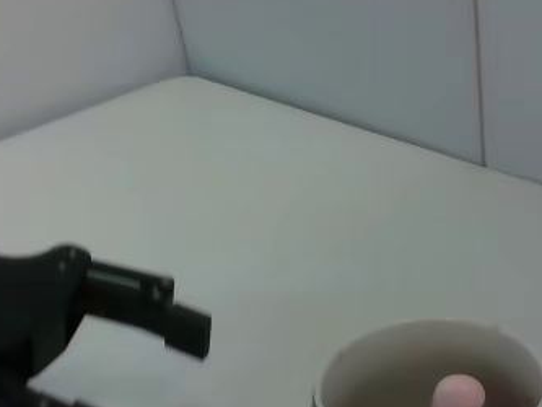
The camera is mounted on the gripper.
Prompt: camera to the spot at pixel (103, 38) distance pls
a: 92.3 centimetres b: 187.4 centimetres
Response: a

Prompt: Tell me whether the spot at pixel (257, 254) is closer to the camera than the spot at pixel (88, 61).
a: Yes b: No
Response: a

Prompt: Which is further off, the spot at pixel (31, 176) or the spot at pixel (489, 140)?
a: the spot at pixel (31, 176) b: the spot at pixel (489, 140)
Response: a

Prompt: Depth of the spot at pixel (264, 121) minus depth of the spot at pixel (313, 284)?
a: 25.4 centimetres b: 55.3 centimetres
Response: a

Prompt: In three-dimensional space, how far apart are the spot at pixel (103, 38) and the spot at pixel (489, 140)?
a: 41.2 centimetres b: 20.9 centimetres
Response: a

